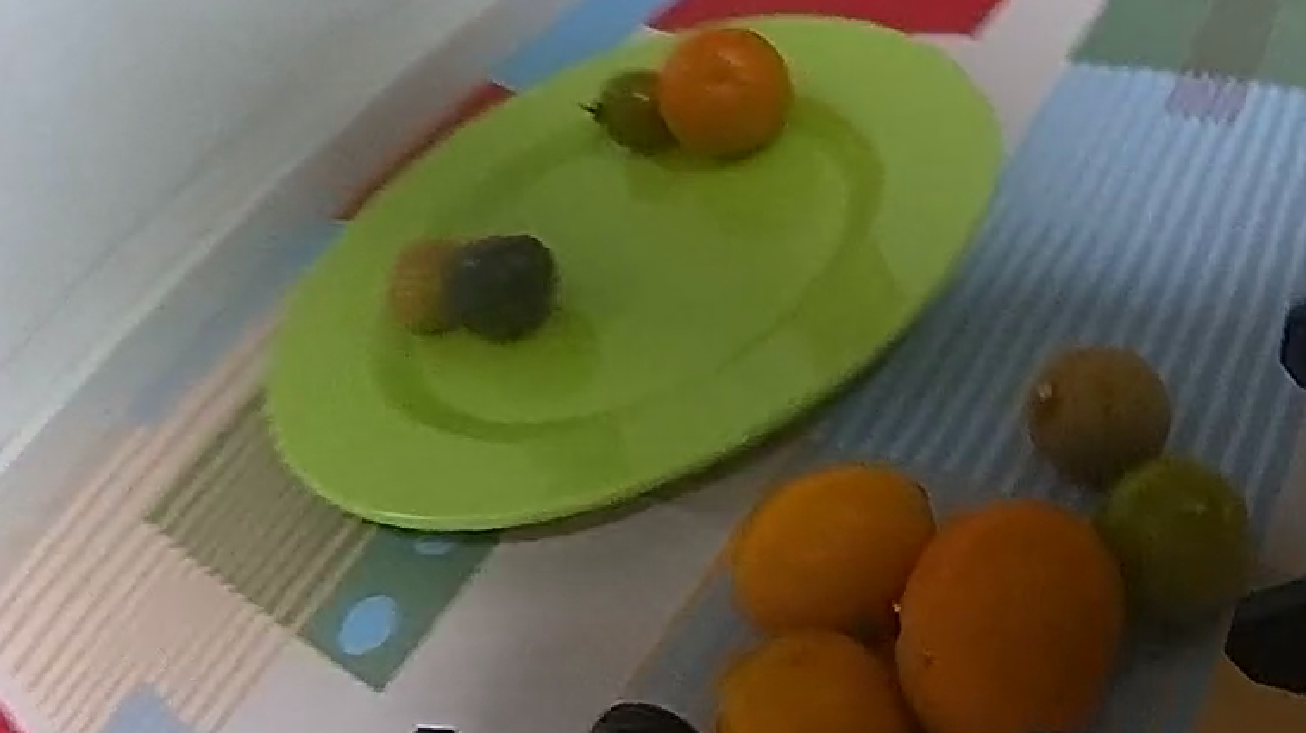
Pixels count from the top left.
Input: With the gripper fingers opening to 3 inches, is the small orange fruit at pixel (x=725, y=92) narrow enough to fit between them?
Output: Yep.
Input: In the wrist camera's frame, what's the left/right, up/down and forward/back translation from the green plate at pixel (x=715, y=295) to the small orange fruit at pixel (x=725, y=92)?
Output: Right by 0.1 inches, up by 2.6 inches, forward by 0.8 inches.
